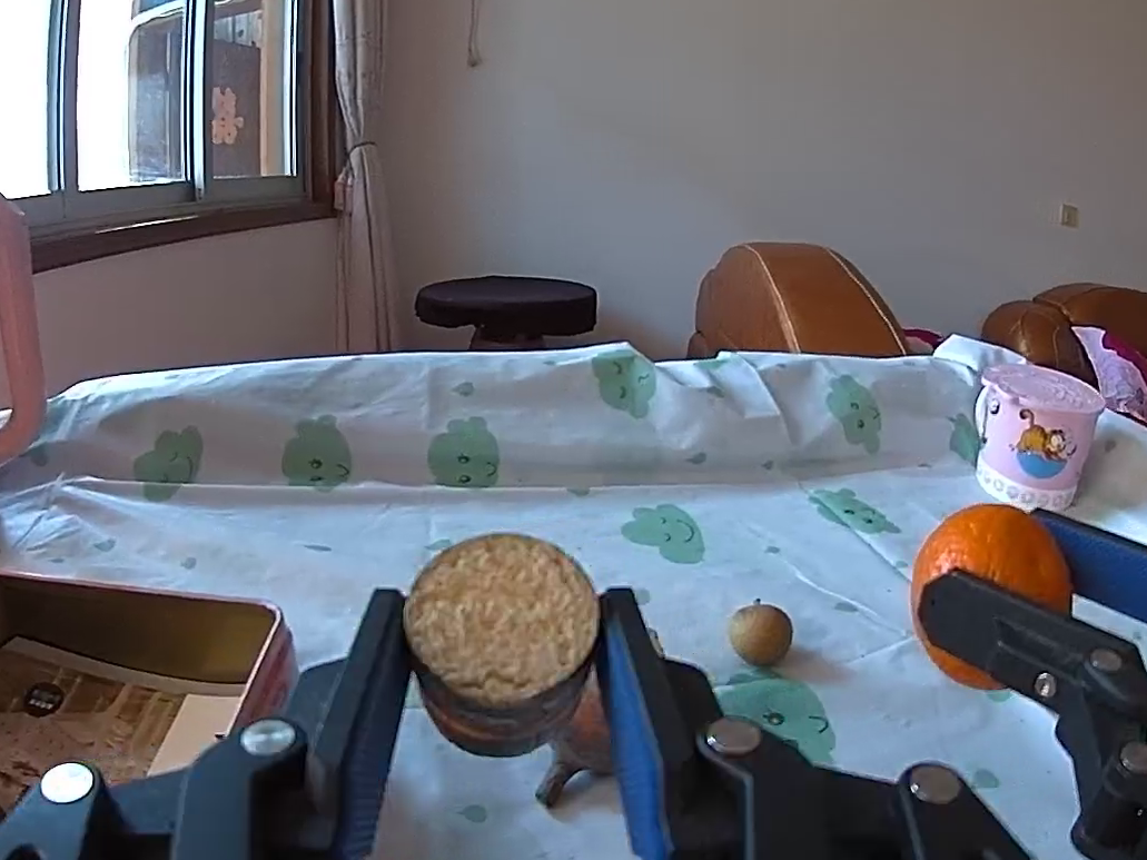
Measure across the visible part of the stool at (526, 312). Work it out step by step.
Physical span ≈ 57.9 cm
Opposite edges: (415, 312), (595, 312)
Span in pixels = 595 − 415 = 180 px
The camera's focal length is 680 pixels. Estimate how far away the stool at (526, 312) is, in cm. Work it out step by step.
Distance = focal length × physical span / span in pixels = 680 × 57.9 / 180 = 218.7 cm
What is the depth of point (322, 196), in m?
2.246
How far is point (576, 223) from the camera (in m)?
2.470
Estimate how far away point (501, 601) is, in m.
0.111
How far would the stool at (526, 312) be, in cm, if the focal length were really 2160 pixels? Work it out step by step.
Distance = focal length × physical span / span in pixels = 2160 × 57.9 / 180 = 694.8 cm
